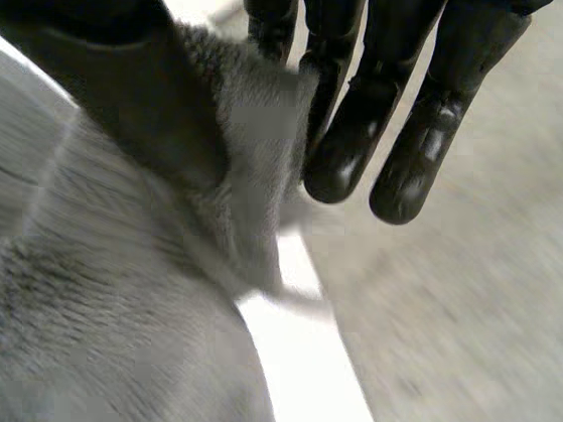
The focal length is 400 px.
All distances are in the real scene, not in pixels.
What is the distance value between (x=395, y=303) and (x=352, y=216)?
0.499ft

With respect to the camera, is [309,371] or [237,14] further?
[237,14]

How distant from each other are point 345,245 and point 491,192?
0.226 meters

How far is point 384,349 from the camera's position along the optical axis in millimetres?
595

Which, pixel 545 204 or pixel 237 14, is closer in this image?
pixel 545 204

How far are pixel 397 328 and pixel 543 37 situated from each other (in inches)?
18.58

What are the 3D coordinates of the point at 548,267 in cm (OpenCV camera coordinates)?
(35.5, 7.5, 52.7)

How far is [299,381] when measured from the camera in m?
0.430

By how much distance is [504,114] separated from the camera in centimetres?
57.9

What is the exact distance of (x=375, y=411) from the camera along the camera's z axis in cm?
58.6

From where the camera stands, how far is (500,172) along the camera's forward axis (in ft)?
1.866

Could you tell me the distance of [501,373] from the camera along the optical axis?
52.8 cm

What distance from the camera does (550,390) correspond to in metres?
0.504

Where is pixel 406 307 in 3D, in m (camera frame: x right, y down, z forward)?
(0.187, 0.145, 0.592)

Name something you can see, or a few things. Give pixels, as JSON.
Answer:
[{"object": "towel", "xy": [250, 130]}]

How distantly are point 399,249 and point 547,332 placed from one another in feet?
0.709

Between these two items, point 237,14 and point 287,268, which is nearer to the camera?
point 287,268

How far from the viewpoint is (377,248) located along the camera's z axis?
62.5cm
